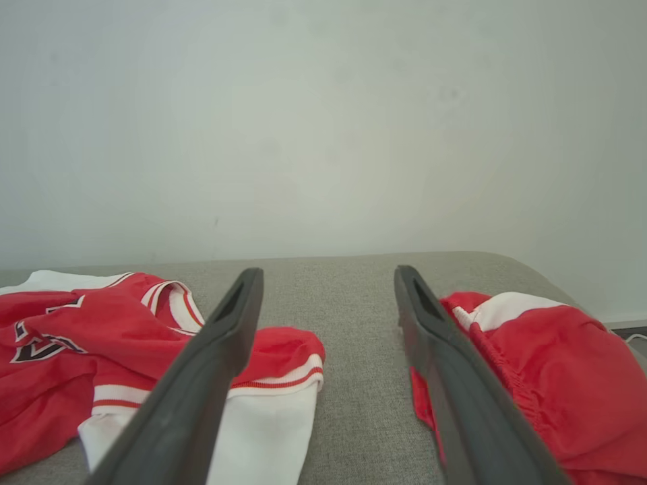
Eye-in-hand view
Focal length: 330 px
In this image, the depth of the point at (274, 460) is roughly 170 millimetres.
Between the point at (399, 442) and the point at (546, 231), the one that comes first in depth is the point at (399, 442).
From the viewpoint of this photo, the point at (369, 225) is 560 millimetres away.
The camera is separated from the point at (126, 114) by 485 millimetres.
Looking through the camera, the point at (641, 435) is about 157 millimetres away.
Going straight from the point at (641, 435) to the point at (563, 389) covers 43 millimetres.
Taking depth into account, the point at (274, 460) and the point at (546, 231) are 612 millimetres apart.
